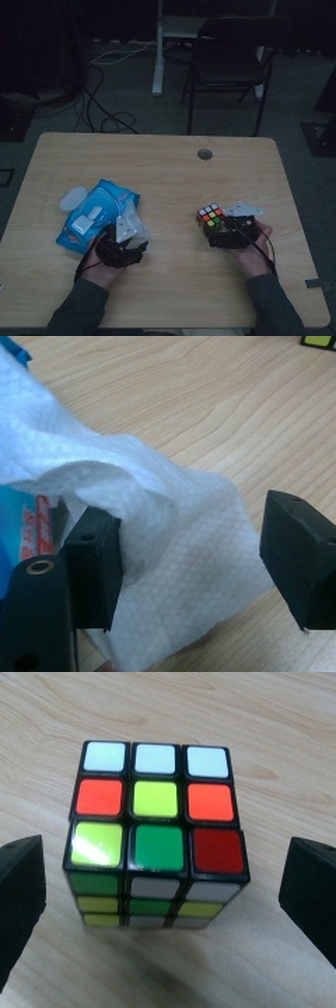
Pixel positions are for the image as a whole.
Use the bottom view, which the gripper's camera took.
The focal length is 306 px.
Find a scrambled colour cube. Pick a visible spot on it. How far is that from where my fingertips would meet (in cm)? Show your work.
Where the fingertips would meet: at (156, 857), depth ≈ 11.2 cm
Scrambled colour cube: at (158, 804), depth ≈ 10.2 cm
Ahead = object depth - fingertip depth = 10.2 - 11.2 = -1.0 cm
Right of the fingertips ≈ 0.0 cm
Down from the fingertips ≈ -1.8 cm
Total distance = sqrt(ahead^2 + right^2 + down^2) = sqrt((-1.0)^2 + 0.0^2 + (-1.8)^2) = 2.1 cm
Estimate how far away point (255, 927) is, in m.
0.137
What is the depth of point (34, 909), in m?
0.084
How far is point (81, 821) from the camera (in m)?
0.083
